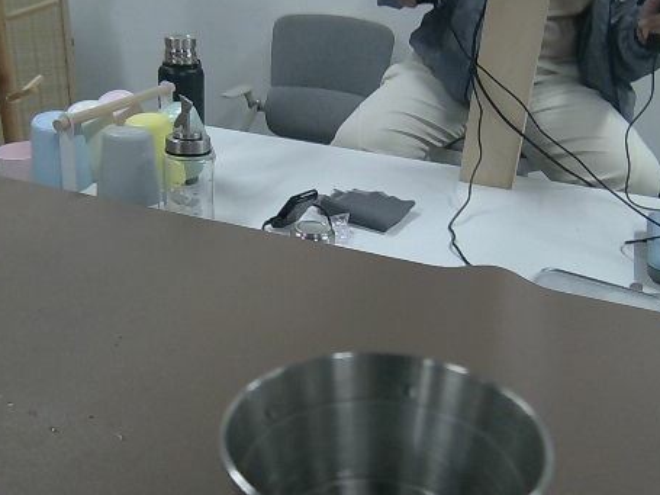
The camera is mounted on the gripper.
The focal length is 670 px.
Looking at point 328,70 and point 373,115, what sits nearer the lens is point 373,115.
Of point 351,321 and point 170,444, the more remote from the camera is point 351,321.
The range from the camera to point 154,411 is 420 mm.
